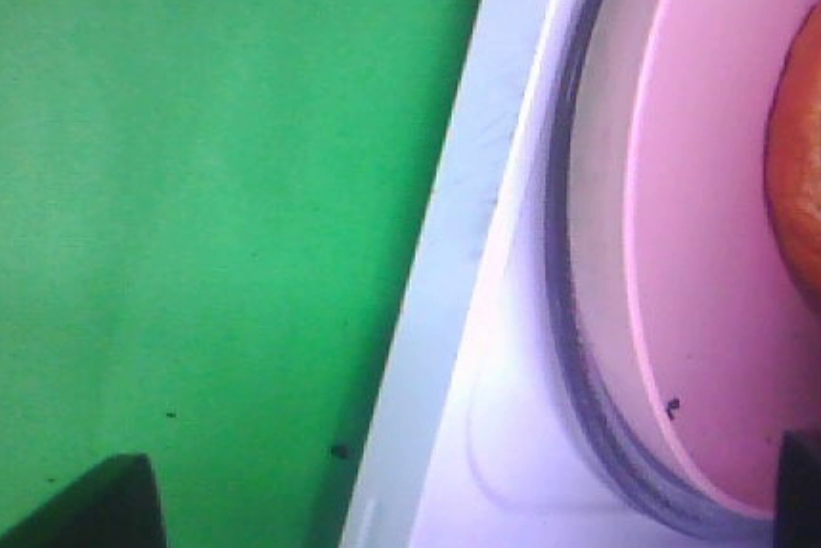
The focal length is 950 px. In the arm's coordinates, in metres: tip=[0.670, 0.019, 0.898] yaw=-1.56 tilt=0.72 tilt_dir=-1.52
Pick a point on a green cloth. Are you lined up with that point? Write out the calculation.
Green cloth: pixel (154, 66)
Going straight down, the gripper lands at: (46, 243)
Offset right in the picture ≈ 0.030 m
Offset up in the picture ≈ 0.037 m
Picture right, in the arm's axes = (cos(yaw), sin(yaw)) = (cos(-1.56), sin(-1.56)) = (0.011, -1.000)
Picture up, in the arm's axes = (-sin(yaw), cos(yaw)) = (1.000, 0.011)
Move = offset right * picture right + offset up * picture up = 0.030 * (0.011, -1.000) + 0.037 * (1.000, 0.011) = (0.037, -0.030) m
Target = tip + move = (0.670, 0.019) + (0.037, -0.030) = (0.707, -0.011) m
Distance to move = sqrt(0.037^2 + (-0.030)^2) = 0.048 m
Lined up (within 0.02 m)? 0.048 >= 0.02, so no
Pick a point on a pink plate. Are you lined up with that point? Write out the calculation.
Pink plate: pixel (693, 313)
Going straight down, the gripper lands at: (46, 243)
Offset right in the picture ≈ 0.152 m
Offset up in the picture ≈ -0.035 m
Picture right, in the arm's axes = (cos(yaw), sin(yaw)) = (cos(-1.56), sin(-1.56)) = (0.011, -1.000)
Picture up, in the arm's axes = (-sin(yaw), cos(yaw)) = (1.000, 0.011)
Move = offset right * picture right + offset up * picture up = 0.152 * (0.011, -1.000) + (-0.035) * (1.000, 0.011) = (-0.033, -0.152) m
Target = tip + move = (0.670, 0.019) + (-0.033, -0.152) = (0.637, -0.133) m
Distance to move = sqrt((-0.033)^2 + (-0.152)^2) = 0.156 m
Lined up (within 0.02 m)? 0.156 >= 0.02, so no
